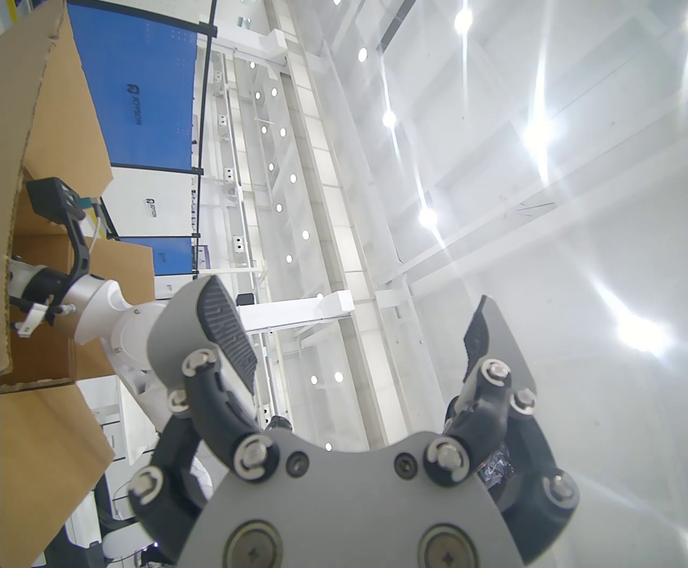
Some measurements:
How far away does pixel (115, 56) sit from the point where this was shot? Reply in plain English.
Answer: 159cm from the camera.
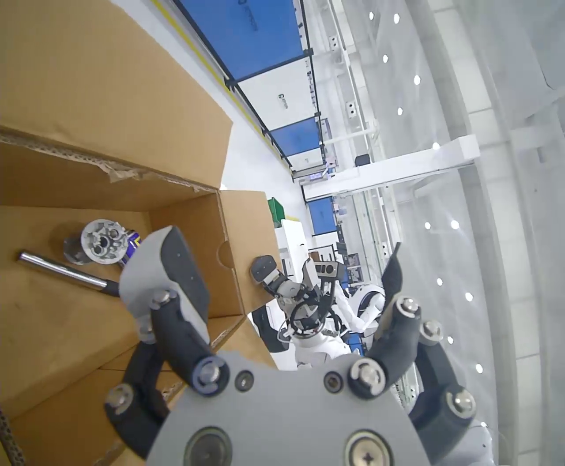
How far away does pixel (433, 358) sit from the point where this was shot? Reply in plain English.
Answer: 7cm from the camera.
